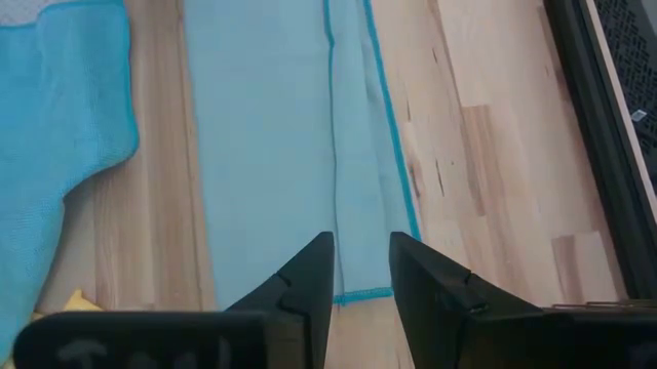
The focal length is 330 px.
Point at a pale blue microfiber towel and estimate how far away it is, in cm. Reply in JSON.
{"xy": [67, 121], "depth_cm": 25.5}
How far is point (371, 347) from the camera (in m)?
0.245
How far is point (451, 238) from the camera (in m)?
0.259
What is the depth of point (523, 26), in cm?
29.2
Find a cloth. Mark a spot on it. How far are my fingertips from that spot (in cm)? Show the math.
Where the fingertips would meet: pixel (362, 243), depth ≈ 10.9 cm
Cloth: pixel (304, 172), depth ≈ 26.6 cm
Forward = object depth - fingertip depth = 26.6 - 10.9 = 15.7 cm
Right of the fingertips ≈ -3.1 cm
Down from the fingertips ≈ -3.0 cm
Distance = √(forward² + right² + down²) = √(15.7² + (-3.1)² + (-3.0)²) = 16.3 cm
